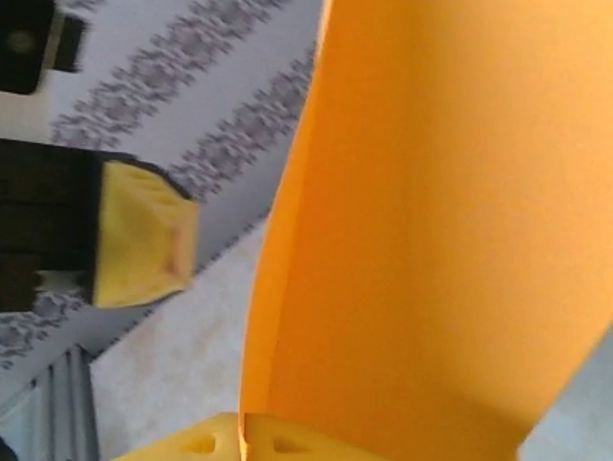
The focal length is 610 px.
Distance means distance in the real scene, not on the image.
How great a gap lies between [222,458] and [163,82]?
68.6 cm

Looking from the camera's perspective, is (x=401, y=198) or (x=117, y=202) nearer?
(x=401, y=198)

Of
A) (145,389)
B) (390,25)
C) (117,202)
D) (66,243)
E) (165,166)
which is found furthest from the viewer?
(165,166)

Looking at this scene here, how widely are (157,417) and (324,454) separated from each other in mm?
535

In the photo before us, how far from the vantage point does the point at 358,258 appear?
101mm

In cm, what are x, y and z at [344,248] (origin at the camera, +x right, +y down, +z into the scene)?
(0.6, 0.3, 10.1)

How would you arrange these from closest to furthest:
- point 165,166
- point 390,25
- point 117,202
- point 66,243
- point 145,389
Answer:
point 390,25
point 117,202
point 66,243
point 145,389
point 165,166

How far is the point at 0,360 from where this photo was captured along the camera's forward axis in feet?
2.438

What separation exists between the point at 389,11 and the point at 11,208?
0.187 metres

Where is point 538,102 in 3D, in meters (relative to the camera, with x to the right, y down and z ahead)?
(0.033, -0.018, 0.090)

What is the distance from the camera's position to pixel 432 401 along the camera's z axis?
10.9 centimetres

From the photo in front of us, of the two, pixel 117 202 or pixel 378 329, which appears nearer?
pixel 378 329

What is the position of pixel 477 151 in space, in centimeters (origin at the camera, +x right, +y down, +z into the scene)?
(2.5, -1.2, 9.4)

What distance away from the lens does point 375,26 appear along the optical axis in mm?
91

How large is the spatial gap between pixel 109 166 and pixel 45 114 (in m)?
0.038

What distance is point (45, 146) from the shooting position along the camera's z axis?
0.751 ft

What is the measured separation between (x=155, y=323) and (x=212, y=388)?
174 mm

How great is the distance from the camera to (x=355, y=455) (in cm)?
7.8

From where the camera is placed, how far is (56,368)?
75.9cm

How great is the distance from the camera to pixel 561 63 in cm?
8.8

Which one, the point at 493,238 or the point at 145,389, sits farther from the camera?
the point at 145,389

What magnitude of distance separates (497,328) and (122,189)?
0.155 m

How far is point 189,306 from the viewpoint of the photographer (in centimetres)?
68.6
